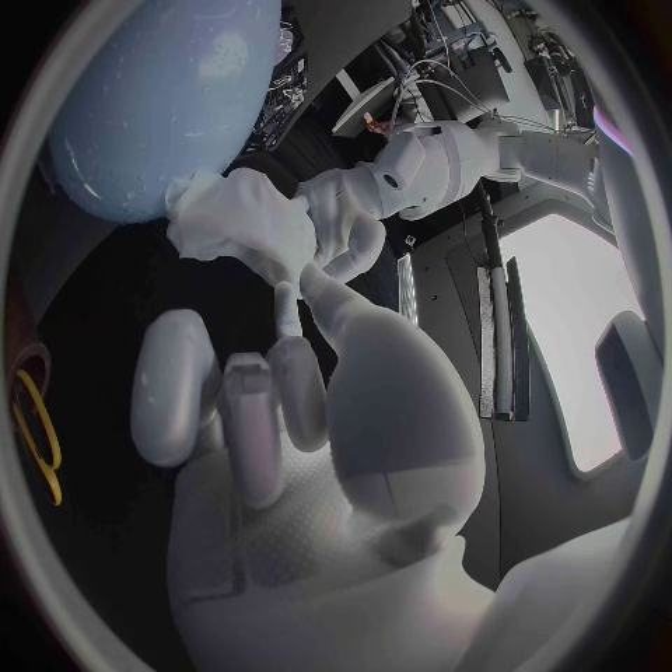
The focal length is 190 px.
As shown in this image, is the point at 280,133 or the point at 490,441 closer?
the point at 280,133

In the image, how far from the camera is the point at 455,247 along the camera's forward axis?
2.055m

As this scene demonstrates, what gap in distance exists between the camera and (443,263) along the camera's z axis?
2.060 meters

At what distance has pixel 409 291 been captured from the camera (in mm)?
2201

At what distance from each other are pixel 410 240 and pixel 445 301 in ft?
3.721

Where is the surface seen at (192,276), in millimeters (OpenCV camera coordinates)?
(-445, -152, 498)

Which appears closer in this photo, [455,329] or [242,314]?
[242,314]

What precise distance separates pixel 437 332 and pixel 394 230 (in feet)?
4.919

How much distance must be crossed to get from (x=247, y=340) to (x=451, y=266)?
2.301 meters

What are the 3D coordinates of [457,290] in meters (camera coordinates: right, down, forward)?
(1.366, -0.389, 1.747)

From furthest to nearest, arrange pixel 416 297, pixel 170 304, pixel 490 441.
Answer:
pixel 416 297
pixel 490 441
pixel 170 304

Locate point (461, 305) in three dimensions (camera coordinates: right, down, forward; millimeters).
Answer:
(1318, -239, 1626)

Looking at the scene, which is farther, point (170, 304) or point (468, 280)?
point (468, 280)

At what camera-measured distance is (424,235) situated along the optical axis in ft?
8.112

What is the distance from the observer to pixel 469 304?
1.565 metres

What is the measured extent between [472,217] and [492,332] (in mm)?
2718

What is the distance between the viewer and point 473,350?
134.6 cm

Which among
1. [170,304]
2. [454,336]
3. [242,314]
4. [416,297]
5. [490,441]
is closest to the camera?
[170,304]

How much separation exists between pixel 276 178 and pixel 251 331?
0.816m

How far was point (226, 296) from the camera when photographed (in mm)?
586

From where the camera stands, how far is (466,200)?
6.663 feet

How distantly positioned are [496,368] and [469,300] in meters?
1.586

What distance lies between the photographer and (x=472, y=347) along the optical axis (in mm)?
1367
